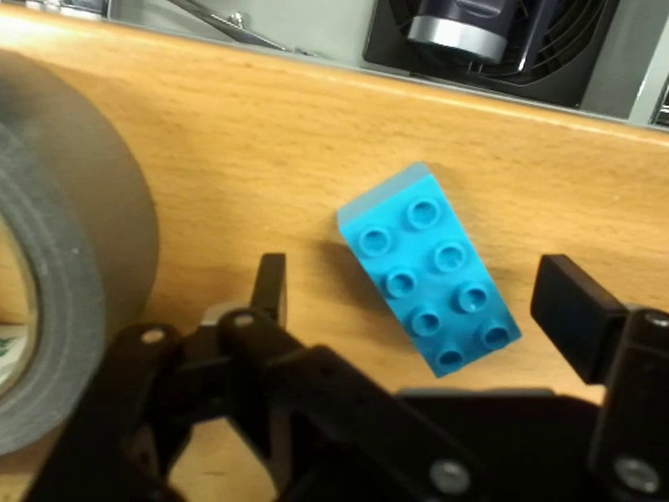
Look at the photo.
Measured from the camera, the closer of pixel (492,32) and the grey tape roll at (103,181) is the grey tape roll at (103,181).
